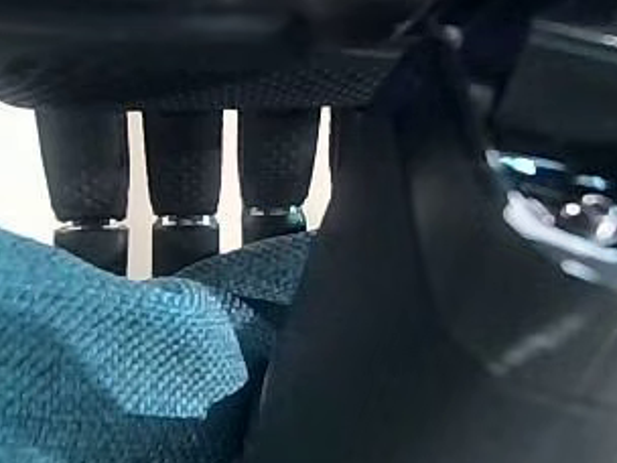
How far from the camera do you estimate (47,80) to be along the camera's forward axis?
0.08 m

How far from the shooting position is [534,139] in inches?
2.91

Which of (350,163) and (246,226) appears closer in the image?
(350,163)

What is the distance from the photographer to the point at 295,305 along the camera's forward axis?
3.38 inches

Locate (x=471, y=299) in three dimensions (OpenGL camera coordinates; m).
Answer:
(0.017, -0.007, -0.067)

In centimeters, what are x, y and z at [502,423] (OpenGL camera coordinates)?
(2.2, -2.1, -7.5)

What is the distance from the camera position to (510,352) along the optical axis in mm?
69

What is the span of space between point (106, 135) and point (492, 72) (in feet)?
0.24

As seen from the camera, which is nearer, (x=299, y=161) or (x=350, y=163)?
(x=350, y=163)

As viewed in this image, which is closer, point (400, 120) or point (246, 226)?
point (400, 120)

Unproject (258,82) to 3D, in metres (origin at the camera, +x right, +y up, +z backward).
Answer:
(-0.007, 0.021, -0.084)

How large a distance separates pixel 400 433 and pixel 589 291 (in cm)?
2.8

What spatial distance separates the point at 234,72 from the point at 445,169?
3.2 centimetres

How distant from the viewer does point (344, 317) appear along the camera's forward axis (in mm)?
77

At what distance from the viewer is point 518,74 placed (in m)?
0.07

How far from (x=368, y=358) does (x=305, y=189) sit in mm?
60

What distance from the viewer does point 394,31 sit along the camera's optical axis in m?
0.07

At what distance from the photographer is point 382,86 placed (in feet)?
0.25

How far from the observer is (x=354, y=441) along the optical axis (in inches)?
3.22
